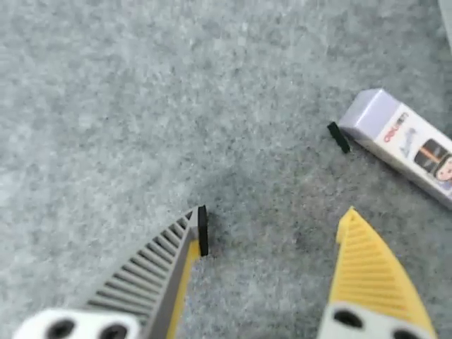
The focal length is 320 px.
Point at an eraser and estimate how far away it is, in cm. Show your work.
Pixel: (402, 151)
Endpoints: (393, 167), (426, 121)
Size in the image = sqrt((426 - 393)^2 + (167 - 121)^2) = 57 px
Real size ≈ 1.8 cm
Distance from the camera = focal length * real size / size in the image = 320 * 1.8 / 57 = 10.1 cm
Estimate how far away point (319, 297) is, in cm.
13.1
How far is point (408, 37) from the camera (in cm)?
11.5
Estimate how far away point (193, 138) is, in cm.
11.9
